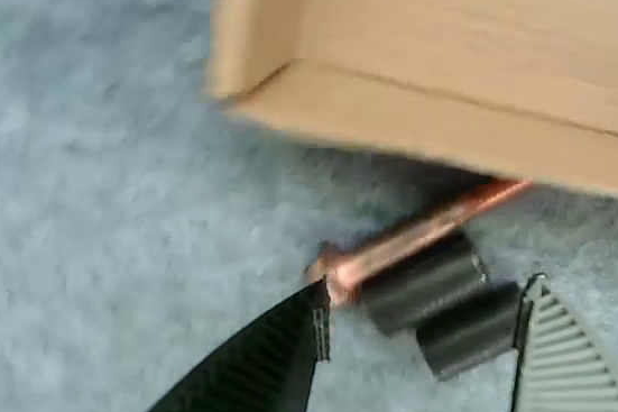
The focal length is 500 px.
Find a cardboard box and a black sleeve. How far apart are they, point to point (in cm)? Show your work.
Cardboard box: pixel (466, 75), depth ≈ 12.9 cm
Black sleeve: pixel (426, 281), depth ≈ 14.1 cm
Gap across the image ≈ 5.4 cm
Depth gap = 14.1 − 12.9 = 1.2 cm
Straight-line distance = √(gap across the image² + depth gap²) = √(5.4² + 1.2²) = 5.5 cm
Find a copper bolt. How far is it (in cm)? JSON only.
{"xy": [415, 232], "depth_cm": 14.2}
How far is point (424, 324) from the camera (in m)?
0.15
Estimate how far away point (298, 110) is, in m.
0.09
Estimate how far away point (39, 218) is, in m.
0.15
